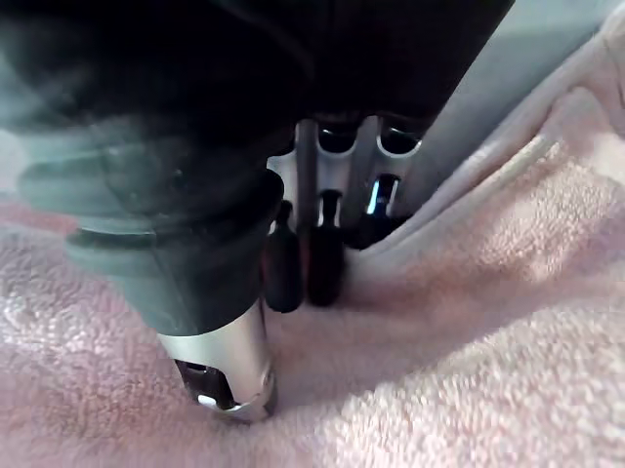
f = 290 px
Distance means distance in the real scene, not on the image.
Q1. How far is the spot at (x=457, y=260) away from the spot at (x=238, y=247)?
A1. 77mm

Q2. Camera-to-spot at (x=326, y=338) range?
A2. 102mm

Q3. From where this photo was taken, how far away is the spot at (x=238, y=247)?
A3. 62mm

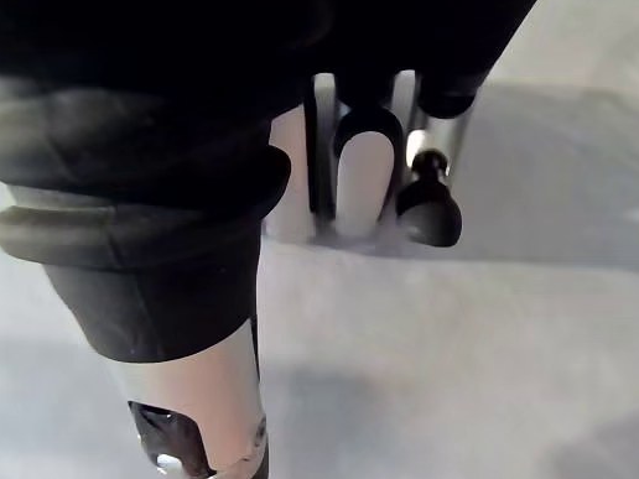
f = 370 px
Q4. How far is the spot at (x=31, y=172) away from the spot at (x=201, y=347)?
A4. 34mm

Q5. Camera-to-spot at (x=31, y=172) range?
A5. 45mm

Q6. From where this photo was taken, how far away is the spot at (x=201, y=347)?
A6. 61mm

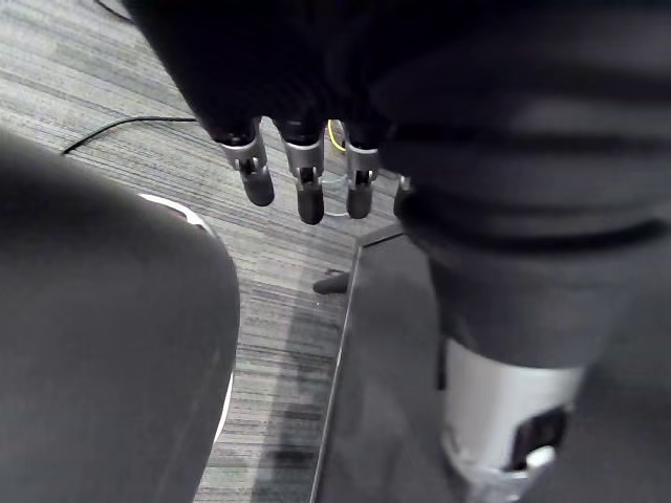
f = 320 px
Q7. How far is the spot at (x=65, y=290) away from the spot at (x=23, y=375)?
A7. 24mm

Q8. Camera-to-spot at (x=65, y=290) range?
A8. 94mm

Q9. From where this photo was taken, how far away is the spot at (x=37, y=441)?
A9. 84mm

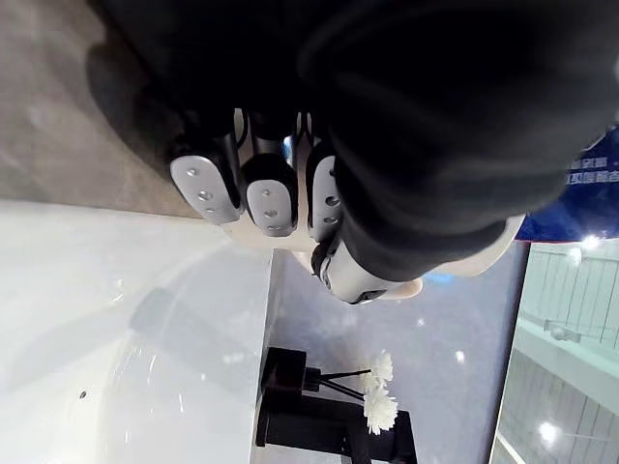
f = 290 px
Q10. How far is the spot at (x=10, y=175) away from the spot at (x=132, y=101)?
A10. 39mm

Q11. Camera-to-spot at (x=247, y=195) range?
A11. 106mm

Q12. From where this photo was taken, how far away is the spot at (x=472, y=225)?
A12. 65mm

